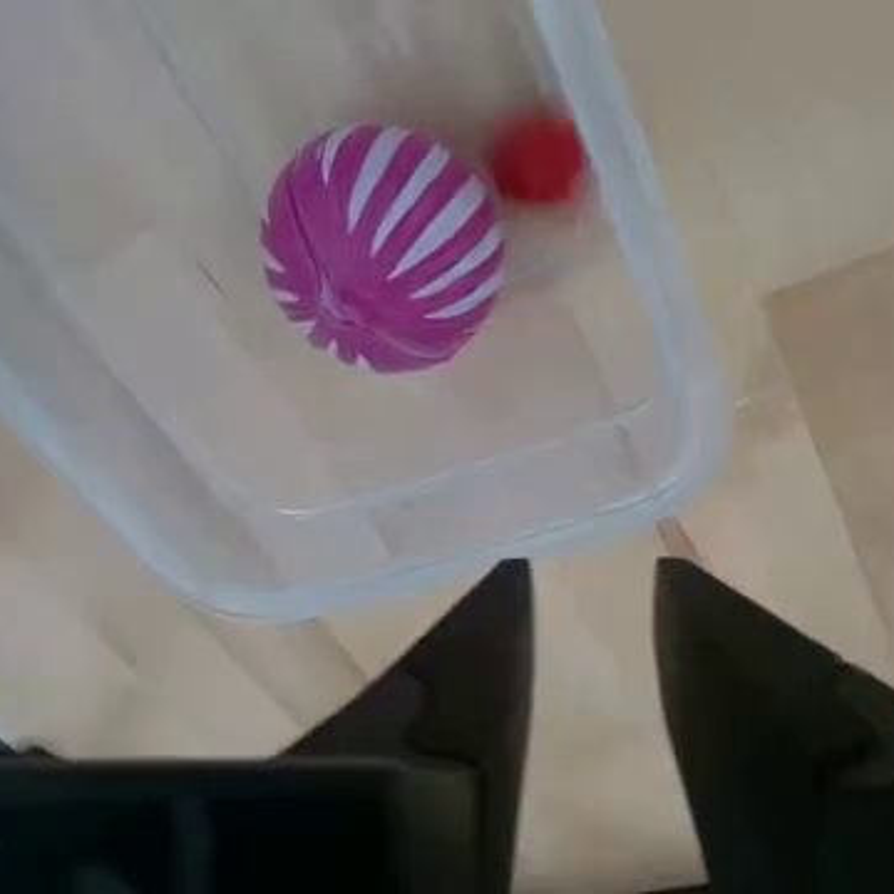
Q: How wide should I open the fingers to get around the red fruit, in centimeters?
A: 2.3 cm
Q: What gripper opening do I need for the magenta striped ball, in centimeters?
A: 5.2 cm
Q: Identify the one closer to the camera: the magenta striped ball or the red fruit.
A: the magenta striped ball
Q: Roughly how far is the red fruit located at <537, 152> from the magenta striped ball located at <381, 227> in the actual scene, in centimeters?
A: 5.1 cm
